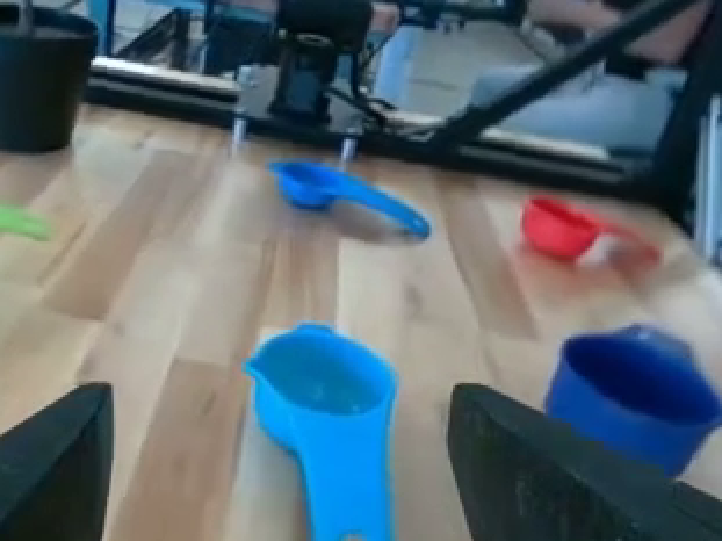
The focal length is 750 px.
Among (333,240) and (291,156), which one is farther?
(291,156)

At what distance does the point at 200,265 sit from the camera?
484mm

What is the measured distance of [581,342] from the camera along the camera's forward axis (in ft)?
1.35

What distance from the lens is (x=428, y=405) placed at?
411mm

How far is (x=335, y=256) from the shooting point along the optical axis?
21.39 inches

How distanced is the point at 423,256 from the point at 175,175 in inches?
8.34

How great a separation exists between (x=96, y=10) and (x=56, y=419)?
70.55 inches

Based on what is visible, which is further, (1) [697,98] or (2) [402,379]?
(1) [697,98]

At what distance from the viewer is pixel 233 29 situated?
66.38 inches

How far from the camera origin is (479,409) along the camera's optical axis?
0.331 feet

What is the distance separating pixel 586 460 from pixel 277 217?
505mm

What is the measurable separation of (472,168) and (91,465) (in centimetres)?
70.9

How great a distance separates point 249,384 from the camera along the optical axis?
38.7cm

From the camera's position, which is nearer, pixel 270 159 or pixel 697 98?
pixel 270 159

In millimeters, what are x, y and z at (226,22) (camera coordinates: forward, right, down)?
(1663, -302, -554)

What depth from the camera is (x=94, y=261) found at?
457mm

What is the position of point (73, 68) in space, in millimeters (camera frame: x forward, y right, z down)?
(562, -224, -158)
